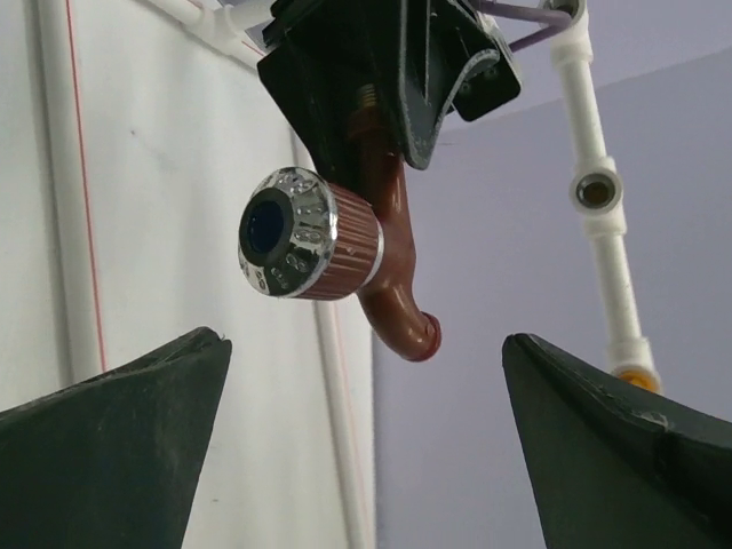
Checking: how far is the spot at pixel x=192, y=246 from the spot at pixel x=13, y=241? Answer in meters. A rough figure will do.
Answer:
0.18 meters
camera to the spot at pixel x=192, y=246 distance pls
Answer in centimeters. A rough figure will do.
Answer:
51 centimeters
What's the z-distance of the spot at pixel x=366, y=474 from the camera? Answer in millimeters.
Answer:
775 millimeters
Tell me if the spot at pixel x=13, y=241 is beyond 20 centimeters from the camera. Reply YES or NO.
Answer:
YES
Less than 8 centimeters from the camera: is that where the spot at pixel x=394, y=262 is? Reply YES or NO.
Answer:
NO
